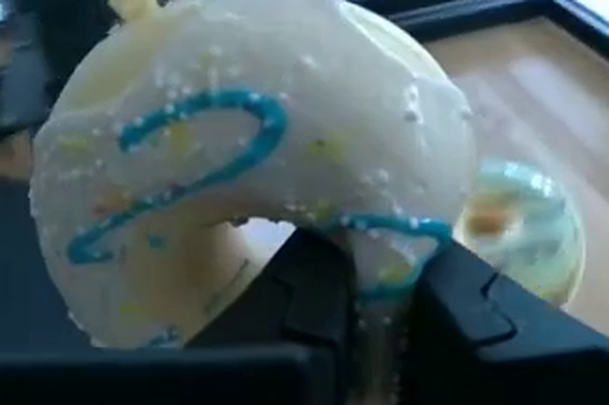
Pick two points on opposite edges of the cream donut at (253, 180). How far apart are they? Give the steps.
Real size ≈ 6.7 cm
Edge pixels: (36, 226), (424, 50)
Size in pixels = √((424 − 36)² + (226 − 50)²) = 426 px
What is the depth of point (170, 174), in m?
0.09
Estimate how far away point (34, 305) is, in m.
0.30
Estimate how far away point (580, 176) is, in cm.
36.4
